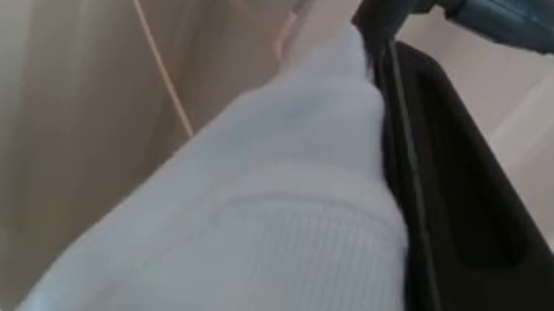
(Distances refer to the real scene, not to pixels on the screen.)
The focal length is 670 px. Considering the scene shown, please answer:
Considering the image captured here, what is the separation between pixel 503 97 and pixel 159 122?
16.12 inches

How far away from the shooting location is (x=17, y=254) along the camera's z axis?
1.111 metres

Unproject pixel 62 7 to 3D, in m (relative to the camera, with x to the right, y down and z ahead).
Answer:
(-0.218, -0.154, 0.682)

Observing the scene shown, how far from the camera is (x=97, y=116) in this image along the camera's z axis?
79.3cm

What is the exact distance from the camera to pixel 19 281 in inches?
46.00

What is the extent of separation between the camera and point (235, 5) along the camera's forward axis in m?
0.653

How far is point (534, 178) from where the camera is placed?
70.3 centimetres

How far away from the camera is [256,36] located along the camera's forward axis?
2.225 ft

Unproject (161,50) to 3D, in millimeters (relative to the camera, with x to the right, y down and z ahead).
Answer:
(-122, -116, 720)

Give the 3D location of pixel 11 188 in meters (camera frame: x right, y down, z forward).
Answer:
(-0.371, 0.043, 0.967)

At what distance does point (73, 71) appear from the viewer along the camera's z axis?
2.464 ft

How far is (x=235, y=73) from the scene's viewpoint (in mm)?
726

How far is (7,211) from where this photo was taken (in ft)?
3.326
